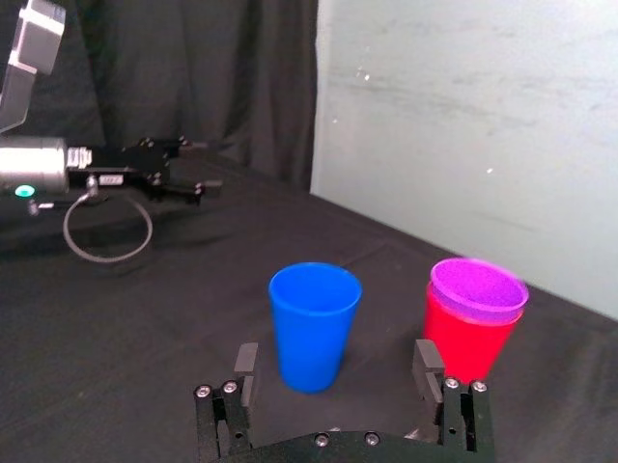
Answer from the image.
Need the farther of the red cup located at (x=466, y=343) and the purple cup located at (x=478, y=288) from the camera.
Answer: the purple cup
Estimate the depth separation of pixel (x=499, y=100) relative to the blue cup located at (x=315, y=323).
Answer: 0.434 m
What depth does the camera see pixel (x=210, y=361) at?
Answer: 0.307 m
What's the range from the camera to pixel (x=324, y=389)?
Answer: 0.289 m
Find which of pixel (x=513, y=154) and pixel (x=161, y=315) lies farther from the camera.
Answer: pixel (x=513, y=154)
